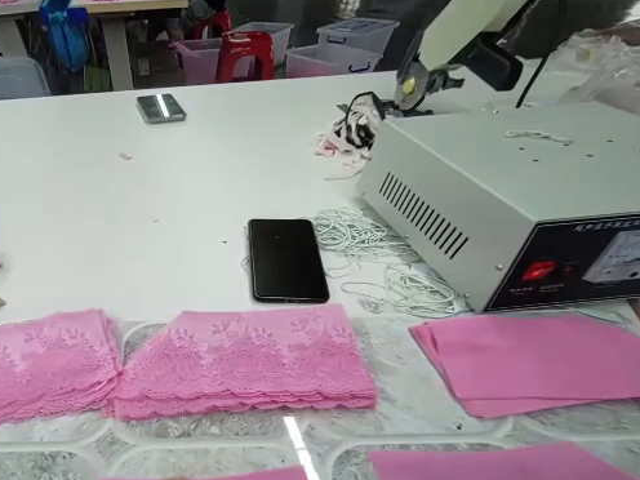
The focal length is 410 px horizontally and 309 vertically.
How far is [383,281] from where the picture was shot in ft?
1.600

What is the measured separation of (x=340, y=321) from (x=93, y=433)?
0.786 feet

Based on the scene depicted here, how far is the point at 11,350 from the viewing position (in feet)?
0.852

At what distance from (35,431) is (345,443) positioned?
0.232 meters

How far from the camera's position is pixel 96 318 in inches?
12.27

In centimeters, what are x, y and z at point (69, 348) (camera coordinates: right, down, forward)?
(-19.4, 11.0, 27.4)

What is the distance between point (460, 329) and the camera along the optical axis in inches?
15.89

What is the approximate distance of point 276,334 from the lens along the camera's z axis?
13.16 inches

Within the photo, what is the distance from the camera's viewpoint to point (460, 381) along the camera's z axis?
35.5 cm

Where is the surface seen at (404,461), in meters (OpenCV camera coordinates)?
(0.064, 0.204, 0.282)

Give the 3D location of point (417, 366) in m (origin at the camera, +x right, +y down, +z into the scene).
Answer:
(0.083, 0.143, 0.369)

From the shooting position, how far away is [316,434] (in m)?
0.282

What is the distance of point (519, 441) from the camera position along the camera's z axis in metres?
0.324

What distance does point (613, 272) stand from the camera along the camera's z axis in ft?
1.526
